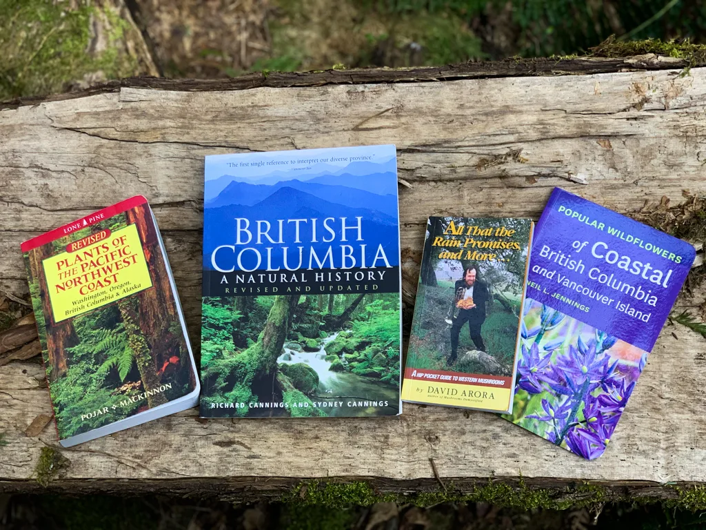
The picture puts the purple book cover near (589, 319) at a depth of 0.629 meters.
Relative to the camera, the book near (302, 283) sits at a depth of 0.644 meters.
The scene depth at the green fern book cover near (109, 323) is 0.642 meters.
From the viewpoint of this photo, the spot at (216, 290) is 0.644 meters away.
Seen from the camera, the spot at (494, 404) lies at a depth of 0.620 meters.
